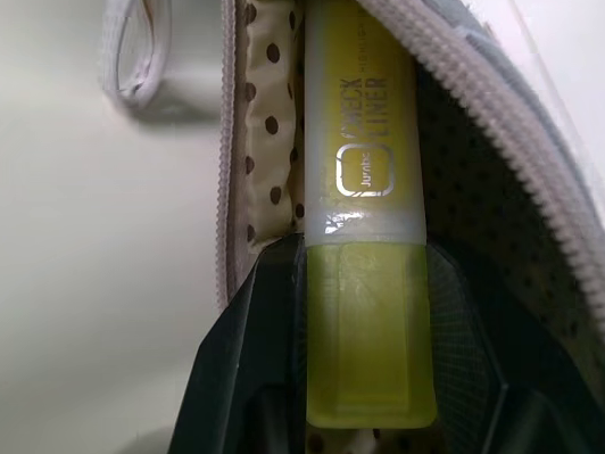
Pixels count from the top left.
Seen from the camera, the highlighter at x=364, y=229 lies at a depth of nine centimetres.
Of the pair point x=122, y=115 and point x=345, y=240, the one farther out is point x=122, y=115.
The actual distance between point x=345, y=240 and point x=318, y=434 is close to four centimetres.
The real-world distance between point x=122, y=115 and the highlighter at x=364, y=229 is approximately nine centimetres.
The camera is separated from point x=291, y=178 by ten centimetres.
